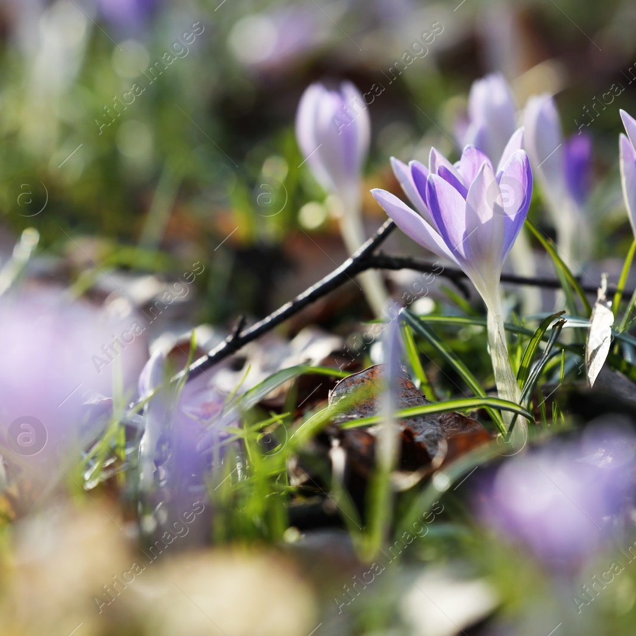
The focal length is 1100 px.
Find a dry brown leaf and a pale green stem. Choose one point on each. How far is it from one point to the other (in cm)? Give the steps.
Dry brown leaf: at (413, 430), depth: about 28.8 cm
Pale green stem: at (383, 477), depth: about 24.8 cm
Difference in the image plane: about 1.0 cm
Depth difference = 28.8 - 24.8 = 4.0 cm
Total distance = sqrt(difference in the image plane^2 + depth difference^2) = sqrt(1.0^2 + 4.0^2) = 4.1 cm
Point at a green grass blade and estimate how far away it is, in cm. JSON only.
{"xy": [447, 408], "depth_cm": 26.8}
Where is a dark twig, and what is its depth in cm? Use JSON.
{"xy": [354, 269], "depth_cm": 32.4}
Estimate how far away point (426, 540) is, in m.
0.26
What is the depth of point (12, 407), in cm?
29.8
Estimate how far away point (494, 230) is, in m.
0.27
